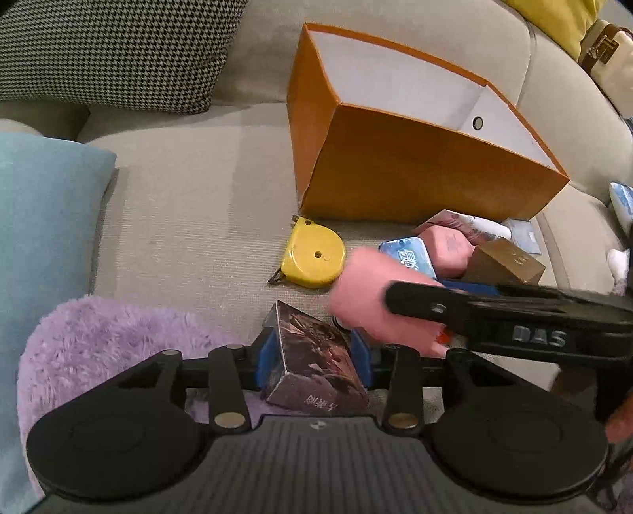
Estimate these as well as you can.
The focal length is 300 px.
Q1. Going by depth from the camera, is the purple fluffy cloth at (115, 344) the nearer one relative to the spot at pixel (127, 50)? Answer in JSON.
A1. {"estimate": true}

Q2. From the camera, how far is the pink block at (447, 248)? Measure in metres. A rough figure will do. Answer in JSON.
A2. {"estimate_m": 0.24}

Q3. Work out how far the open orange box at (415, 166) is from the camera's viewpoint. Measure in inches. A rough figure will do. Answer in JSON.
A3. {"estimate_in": 8}

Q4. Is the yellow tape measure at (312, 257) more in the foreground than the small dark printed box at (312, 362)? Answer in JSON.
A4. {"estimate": false}

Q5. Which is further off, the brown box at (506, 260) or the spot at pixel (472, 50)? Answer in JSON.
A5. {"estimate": "spot at pixel (472, 50)"}

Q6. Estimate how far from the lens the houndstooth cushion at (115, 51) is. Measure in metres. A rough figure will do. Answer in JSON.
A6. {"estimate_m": 0.19}

